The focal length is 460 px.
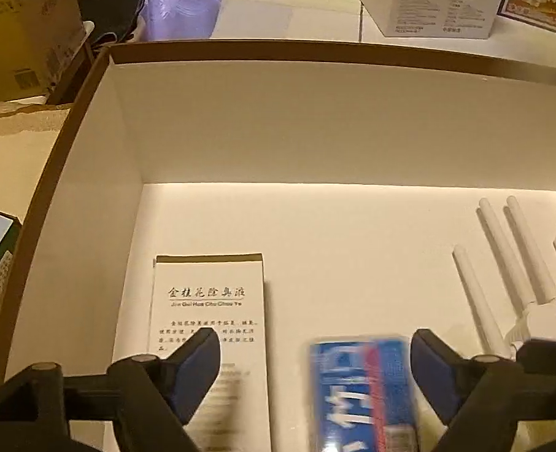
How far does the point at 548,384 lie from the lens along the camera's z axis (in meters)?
0.082

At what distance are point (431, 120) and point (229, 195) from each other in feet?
0.475

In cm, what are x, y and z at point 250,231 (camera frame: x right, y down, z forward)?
(-1.8, 0.4, 30.1)

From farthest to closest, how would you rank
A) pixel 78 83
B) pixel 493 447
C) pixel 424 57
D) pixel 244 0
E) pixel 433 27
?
pixel 78 83
pixel 244 0
pixel 433 27
pixel 424 57
pixel 493 447

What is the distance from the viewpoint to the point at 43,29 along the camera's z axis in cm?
83.6

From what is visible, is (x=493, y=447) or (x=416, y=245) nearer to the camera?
(x=493, y=447)

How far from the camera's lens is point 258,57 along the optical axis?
0.777 feet

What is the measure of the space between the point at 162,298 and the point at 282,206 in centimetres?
11.4

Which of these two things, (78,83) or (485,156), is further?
(78,83)

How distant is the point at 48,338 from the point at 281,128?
7.14 inches

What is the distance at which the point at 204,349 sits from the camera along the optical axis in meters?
0.130

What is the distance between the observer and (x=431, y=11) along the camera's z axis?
1.381ft

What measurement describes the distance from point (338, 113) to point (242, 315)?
13.2 cm

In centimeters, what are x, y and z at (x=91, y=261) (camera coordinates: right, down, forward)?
(-9.6, 1.8, 22.2)

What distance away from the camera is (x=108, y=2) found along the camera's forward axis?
4.388ft

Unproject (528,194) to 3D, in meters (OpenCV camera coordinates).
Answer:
(0.196, -0.025, 0.323)

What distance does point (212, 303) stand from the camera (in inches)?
9.13

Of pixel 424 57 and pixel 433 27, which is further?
pixel 433 27

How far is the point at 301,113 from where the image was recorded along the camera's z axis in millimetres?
269

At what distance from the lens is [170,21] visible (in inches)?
60.08

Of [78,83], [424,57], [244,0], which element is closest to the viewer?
[424,57]

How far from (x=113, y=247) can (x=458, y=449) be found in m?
0.232

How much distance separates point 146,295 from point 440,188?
0.718ft
